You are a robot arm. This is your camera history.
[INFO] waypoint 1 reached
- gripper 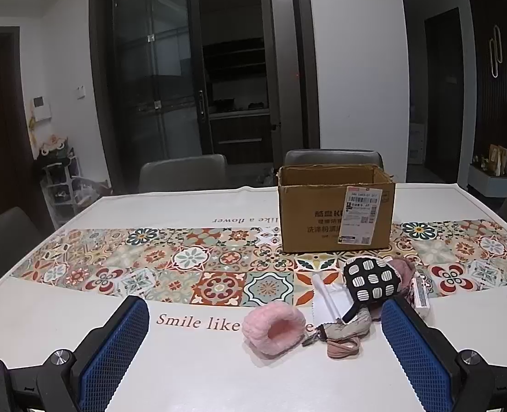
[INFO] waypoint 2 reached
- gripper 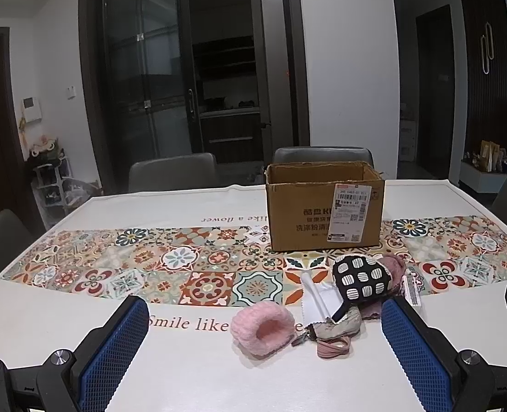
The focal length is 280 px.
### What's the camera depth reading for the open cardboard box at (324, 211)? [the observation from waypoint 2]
539 mm

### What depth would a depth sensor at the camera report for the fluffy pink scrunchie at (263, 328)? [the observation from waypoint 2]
352 mm

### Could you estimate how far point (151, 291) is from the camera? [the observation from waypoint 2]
503 mm

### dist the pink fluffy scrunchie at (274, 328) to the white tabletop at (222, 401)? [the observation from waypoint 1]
123 mm

